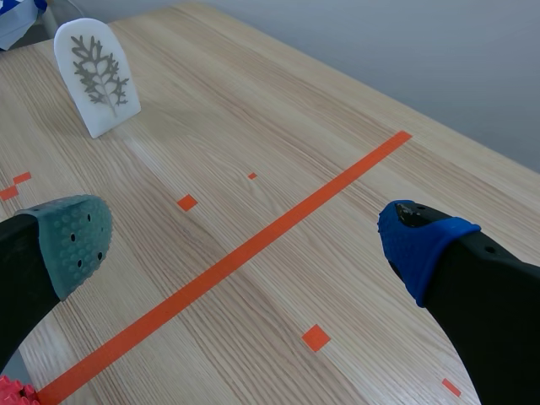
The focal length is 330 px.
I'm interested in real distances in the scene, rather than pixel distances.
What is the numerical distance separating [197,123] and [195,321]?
0.30 m

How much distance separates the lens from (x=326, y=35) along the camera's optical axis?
825 millimetres

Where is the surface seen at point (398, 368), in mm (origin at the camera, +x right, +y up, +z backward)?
(109, -148, -289)

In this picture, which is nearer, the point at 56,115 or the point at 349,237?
the point at 349,237

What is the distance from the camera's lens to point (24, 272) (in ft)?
0.27

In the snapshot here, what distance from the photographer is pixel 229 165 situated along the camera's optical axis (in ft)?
1.47

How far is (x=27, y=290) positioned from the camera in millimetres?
81

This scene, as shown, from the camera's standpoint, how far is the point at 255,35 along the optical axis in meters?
0.70

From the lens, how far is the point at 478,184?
1.413 ft

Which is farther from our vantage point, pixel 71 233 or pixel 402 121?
pixel 402 121

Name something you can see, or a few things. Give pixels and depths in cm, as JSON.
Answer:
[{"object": "fern plaque", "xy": [98, 77], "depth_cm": 44.1}]

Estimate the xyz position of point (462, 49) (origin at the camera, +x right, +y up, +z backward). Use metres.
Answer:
(0.450, 0.364, -0.783)

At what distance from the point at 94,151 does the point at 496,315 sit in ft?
1.64

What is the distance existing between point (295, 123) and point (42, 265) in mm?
453

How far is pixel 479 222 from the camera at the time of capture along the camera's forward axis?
0.39 meters

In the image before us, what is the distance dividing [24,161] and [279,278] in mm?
386

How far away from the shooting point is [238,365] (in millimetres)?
288
